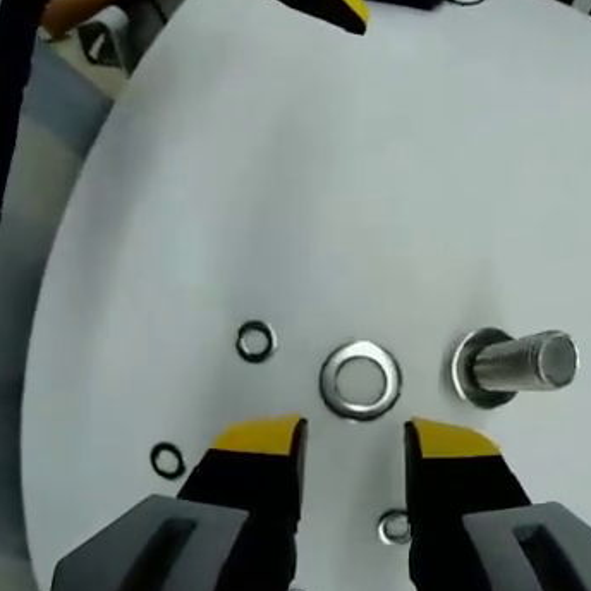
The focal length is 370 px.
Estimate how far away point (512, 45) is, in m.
0.230
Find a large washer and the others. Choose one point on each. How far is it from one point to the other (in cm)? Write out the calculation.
Large washer: pixel (361, 378), depth ≈ 15.3 cm
Others: pixel (255, 342), depth ≈ 15.7 cm
Difference across the image ≈ 5.0 cm
Depth difference = 15.7 - 15.3 = 0.4 cm
Straight-line distance = sqrt(difference across the image^2 + depth difference^2) = sqrt(5.0^2 + 0.4^2) = 5.0 cm
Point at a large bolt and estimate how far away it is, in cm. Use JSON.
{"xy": [516, 365], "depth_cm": 10.3}
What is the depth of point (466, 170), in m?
0.188
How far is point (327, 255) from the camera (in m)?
0.171
